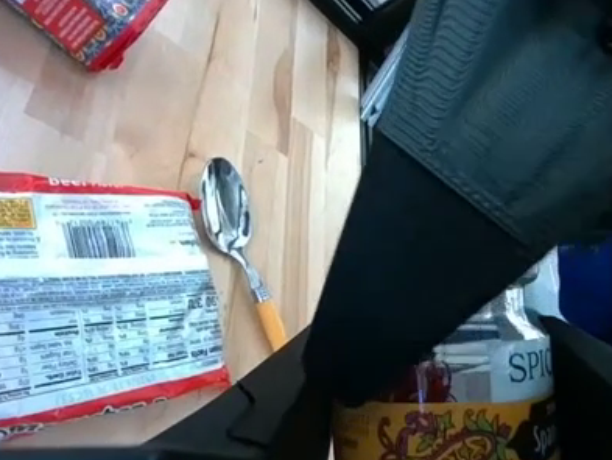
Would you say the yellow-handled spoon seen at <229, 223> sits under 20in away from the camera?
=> Yes
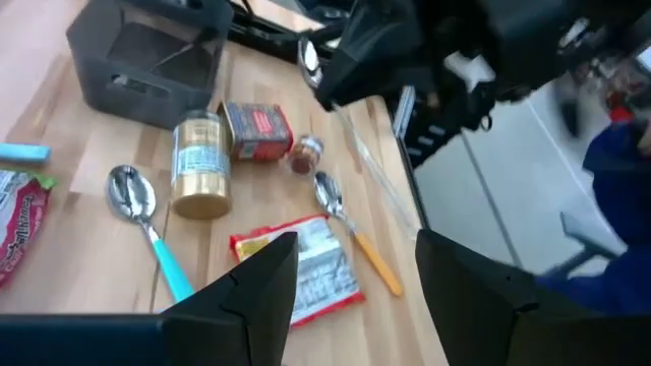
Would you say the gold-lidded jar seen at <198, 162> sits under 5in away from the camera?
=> No
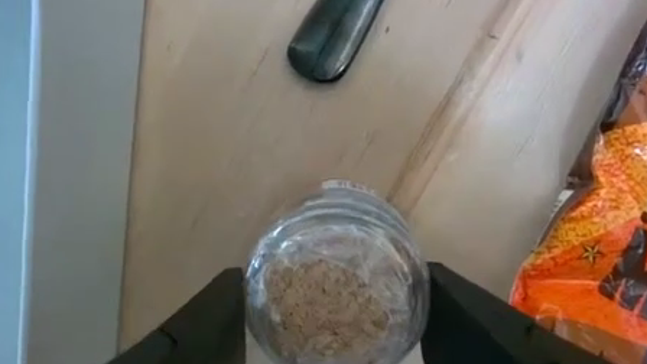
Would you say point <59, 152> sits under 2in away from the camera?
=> No
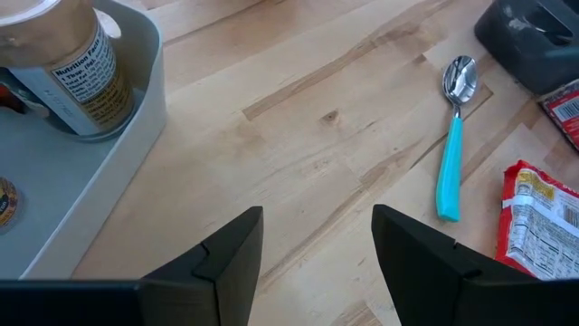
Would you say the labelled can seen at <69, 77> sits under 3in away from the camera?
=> No
